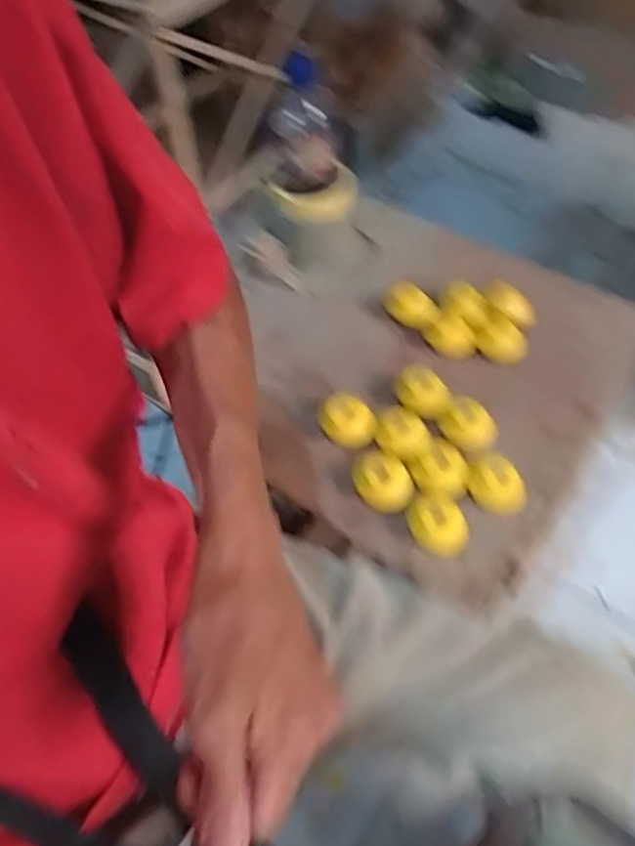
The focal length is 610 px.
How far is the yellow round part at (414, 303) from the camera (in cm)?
69.3
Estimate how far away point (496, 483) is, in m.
0.539
